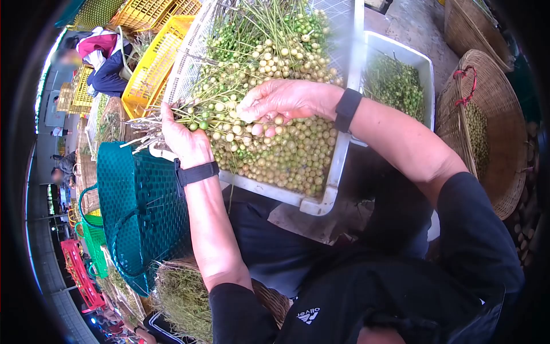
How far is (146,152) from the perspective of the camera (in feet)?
1.458

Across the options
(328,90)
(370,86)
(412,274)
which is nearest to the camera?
(328,90)

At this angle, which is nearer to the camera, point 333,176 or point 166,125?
point 166,125

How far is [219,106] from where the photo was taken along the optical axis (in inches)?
10.96

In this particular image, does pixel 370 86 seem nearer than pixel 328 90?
No

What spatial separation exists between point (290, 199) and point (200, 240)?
198 mm

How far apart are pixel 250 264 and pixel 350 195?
494 millimetres

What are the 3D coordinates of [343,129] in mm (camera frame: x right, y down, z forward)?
(91, -57, 236)

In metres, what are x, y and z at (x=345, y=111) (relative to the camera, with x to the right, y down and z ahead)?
(0.085, -0.075, 0.209)

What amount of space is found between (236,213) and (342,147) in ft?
0.818

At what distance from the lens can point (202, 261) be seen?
0.802ft

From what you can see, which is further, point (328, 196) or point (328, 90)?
point (328, 196)

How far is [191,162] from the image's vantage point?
0.239m

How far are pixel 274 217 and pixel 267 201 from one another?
11.66 inches

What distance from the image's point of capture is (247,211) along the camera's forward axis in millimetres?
369

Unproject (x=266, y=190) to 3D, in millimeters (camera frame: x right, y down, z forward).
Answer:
(-28, 45, 381)

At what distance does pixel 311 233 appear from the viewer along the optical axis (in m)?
0.707

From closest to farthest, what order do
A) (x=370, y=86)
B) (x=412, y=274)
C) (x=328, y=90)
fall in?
(x=328, y=90) < (x=412, y=274) < (x=370, y=86)

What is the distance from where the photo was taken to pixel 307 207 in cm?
33.1

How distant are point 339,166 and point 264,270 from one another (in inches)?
10.07

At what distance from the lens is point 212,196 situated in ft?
0.849

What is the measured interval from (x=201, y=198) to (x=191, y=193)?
0.062 ft

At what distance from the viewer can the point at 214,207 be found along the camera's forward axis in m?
0.257
